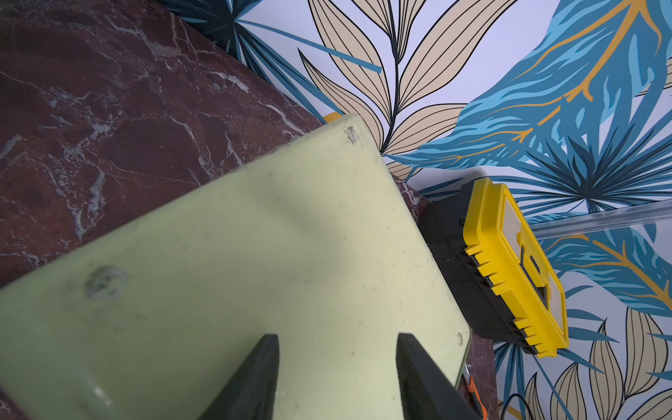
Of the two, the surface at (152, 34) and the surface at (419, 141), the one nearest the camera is the surface at (152, 34).
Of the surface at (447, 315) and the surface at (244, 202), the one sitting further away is the surface at (447, 315).
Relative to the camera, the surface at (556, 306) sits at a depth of fifty-one centimetres.
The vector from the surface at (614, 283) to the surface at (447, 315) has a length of seventy centimetres.
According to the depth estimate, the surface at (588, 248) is sixty-three centimetres from the camera.
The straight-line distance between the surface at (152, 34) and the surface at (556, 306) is eighty-five centimetres.
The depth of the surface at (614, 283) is fifty-seven centimetres.
